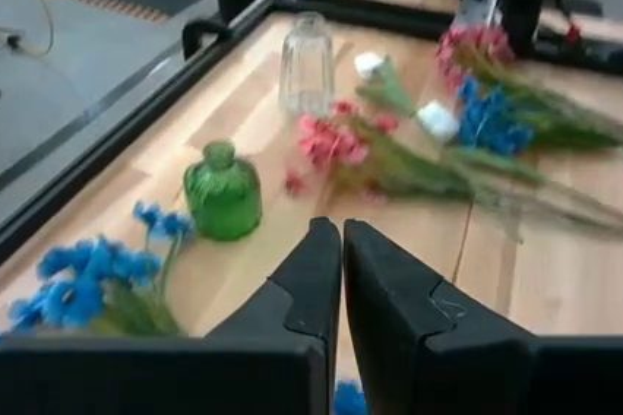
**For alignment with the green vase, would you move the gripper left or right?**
Left.

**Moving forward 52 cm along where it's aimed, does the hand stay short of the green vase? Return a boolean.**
False

